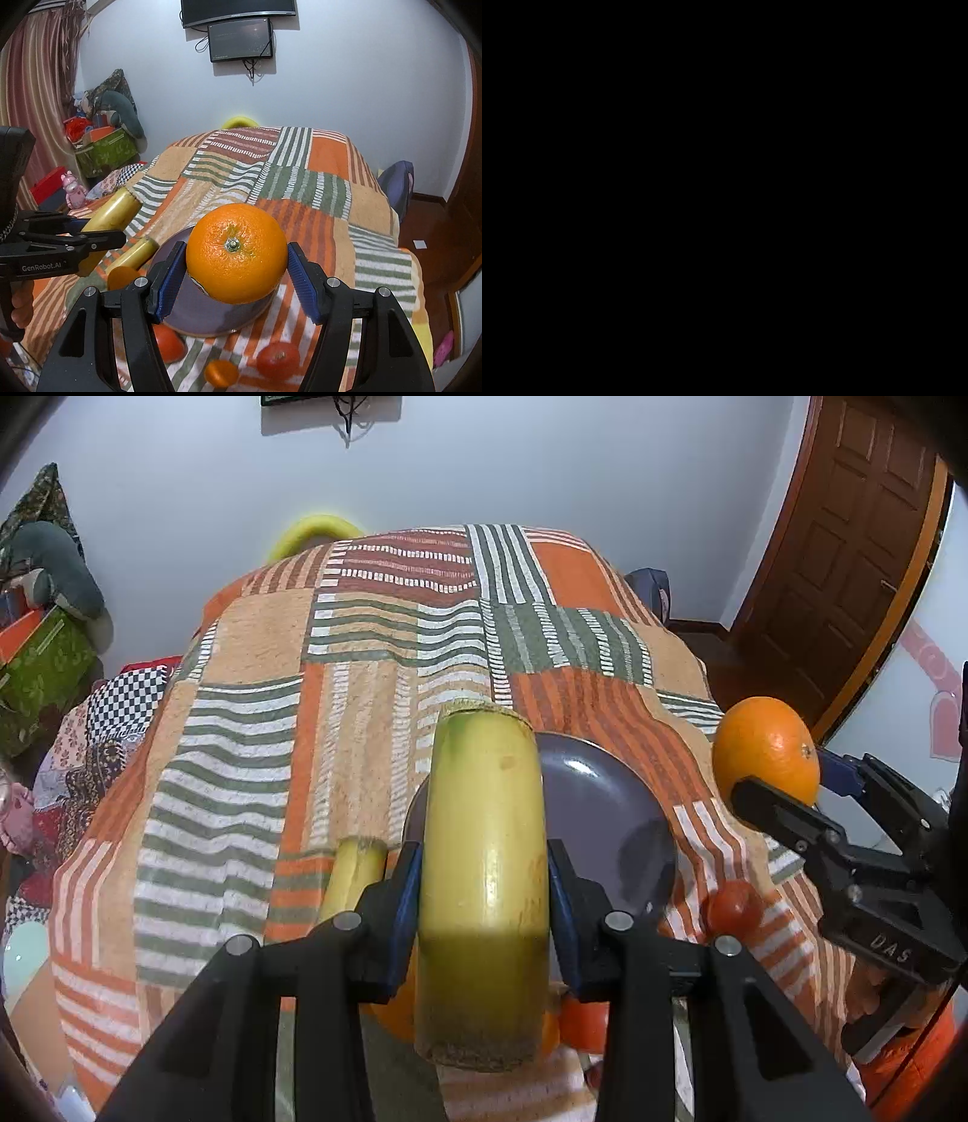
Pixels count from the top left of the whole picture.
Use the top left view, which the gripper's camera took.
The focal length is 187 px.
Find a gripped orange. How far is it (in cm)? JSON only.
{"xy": [236, 252], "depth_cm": 9.3}
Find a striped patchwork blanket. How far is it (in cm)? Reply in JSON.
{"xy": [301, 187], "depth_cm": 38.2}
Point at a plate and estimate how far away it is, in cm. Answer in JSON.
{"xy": [222, 320], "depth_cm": 18.8}
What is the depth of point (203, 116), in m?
1.261
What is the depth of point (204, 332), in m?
0.175
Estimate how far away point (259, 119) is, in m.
1.189
